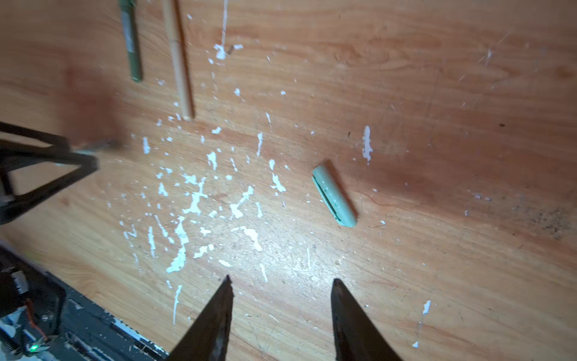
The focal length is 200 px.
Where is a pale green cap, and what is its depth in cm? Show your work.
Location: (334, 195)
Endpoints: (316, 167), (350, 226)
Apparent span = √((350 - 316)² + (226 - 167)²) = 68 px
Actual span ≈ 5.7 cm
Distance from the camera = focal length × actual span / apparent span = 200 × 5.7 / 68 = 16.8 cm
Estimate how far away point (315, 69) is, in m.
0.190
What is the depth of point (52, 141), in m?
0.255
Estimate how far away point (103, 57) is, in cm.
26.6
